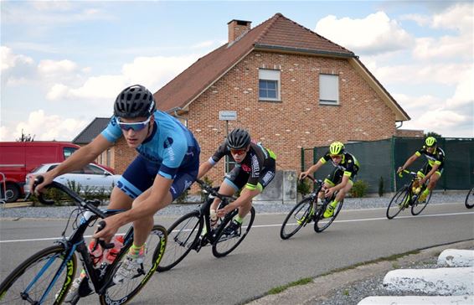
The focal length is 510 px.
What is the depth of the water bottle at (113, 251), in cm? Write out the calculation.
Edge pixels: (122, 235), (105, 262)
Physical size ≈ 28.6 cm
Apparent size = √((122 − 105)² + (262 − 235)²) = 32 px
Depth = focal length × physical size ÷ apparent size = 510 × 28.6 ÷ 32 = 455.8 cm
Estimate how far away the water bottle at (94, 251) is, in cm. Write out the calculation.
Edge pixels: (91, 239), (100, 261)
Physical size ≈ 20.2 cm
Apparent size = √((100 − 91)² + (261 − 239)²) = 24 px
Depth = focal length × physical size ÷ apparent size = 510 × 20.2 ÷ 24 = 429.2 cm
